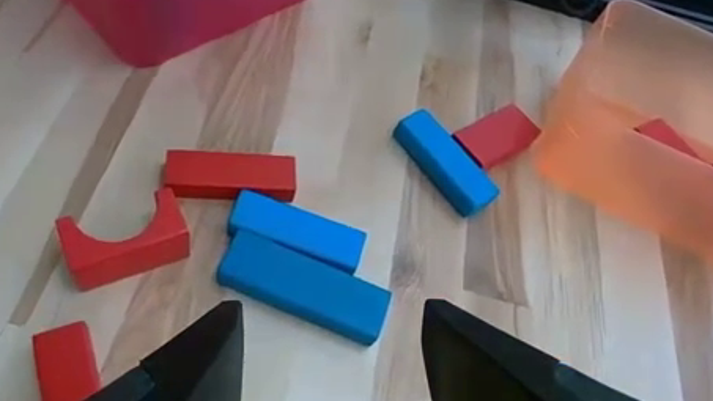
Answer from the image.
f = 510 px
distance, fingertips to the small red block seen at (202, 173):
20.0 centimeters
sideways and up-down gripper shift to the red tray seen at (156, 21):
left: 9.0 centimeters, up: 7.1 centimeters
distance from camera to the thin blue block seen at (314, 235):
28.3 centimeters
range to the red tray seen at (156, 21):
31.4 centimeters
